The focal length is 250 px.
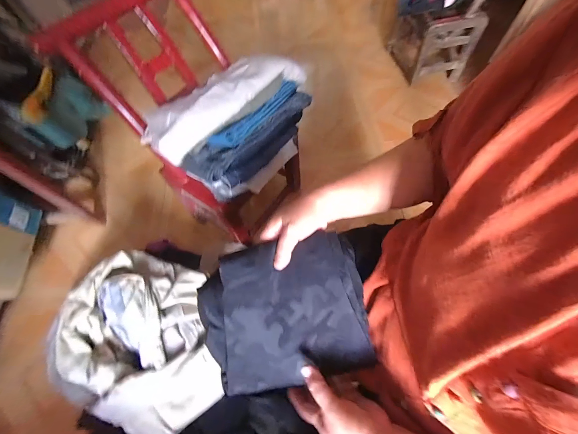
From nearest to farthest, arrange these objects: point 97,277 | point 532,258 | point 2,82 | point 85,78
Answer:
point 532,258, point 85,78, point 97,277, point 2,82

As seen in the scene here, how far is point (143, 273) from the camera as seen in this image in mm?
660

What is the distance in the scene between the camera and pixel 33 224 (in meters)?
0.90

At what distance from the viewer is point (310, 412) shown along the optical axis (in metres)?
0.36

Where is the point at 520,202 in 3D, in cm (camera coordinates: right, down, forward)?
(16.1, -1.0, 17.7)

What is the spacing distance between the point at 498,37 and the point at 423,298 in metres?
1.60

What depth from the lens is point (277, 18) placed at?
1653mm

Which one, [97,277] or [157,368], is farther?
[97,277]

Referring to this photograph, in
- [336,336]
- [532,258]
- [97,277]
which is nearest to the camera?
[532,258]

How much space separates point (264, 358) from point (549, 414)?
1.007ft

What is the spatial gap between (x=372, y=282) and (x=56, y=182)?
1.29 meters

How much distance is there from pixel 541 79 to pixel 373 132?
1.12 metres

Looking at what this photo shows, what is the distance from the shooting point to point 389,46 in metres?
1.54

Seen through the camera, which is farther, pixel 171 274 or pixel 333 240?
pixel 171 274

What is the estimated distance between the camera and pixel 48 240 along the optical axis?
95.1 cm

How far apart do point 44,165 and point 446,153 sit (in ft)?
4.52

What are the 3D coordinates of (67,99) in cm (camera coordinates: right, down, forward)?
(-89.8, -47.4, 102.6)

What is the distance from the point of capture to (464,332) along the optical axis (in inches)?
8.48

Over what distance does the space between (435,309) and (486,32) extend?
5.082 ft

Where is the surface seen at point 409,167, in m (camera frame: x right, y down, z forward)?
(0.180, -0.073, 0.379)

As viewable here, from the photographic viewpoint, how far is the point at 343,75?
1397 millimetres

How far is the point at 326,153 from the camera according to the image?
44.80 inches

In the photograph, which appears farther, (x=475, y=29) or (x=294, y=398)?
(x=475, y=29)
